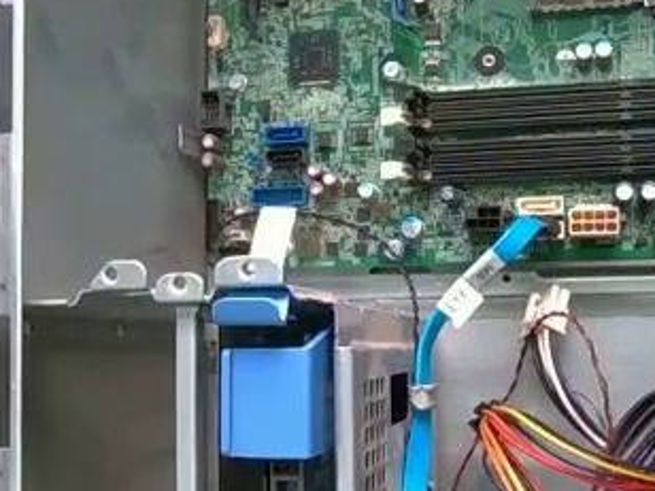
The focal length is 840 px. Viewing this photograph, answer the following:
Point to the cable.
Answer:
[428, 438]

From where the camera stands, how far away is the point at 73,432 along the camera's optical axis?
0.27 meters

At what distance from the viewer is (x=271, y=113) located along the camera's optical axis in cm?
36.4

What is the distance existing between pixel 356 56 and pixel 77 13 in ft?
0.37

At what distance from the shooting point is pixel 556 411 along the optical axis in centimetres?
32.4

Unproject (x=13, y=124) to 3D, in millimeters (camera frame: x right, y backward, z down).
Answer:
(-77, -217, -29)

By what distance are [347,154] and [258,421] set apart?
173 mm

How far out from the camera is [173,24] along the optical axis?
0.35 meters

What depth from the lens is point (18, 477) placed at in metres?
0.21

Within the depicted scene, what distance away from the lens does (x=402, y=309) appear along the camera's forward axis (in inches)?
13.48

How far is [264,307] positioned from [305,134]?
164mm

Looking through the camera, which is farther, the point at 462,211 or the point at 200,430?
the point at 462,211

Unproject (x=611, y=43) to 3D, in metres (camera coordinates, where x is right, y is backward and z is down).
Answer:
(0.111, -0.327, -0.079)

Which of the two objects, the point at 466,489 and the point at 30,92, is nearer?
the point at 30,92

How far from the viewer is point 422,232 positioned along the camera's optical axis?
336 millimetres

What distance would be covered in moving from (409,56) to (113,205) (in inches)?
5.24

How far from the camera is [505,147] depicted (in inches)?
12.92

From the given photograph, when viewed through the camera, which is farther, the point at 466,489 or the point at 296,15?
the point at 296,15
